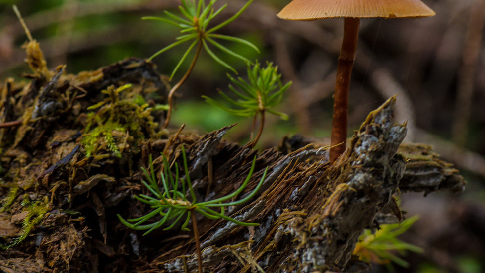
Depth reading at the slender stalk at (344, 88) in centimetres? Answer in a sentence. Answer: In this image, the depth of the slender stalk at (344, 88) is roughly 17.0 cm.
What's the real length of the slender stalk at (344, 88), longest dimension in centimetres? Answer in a sentence. Answer: In the real world, the longest dimension of the slender stalk at (344, 88) is about 4.2 cm.
From where this photo was taken, how far away is the conifer sprout at (184, 210) in centimetres? Answer in a sentence. Answer: The conifer sprout at (184, 210) appears at a camera distance of 15.0 cm.
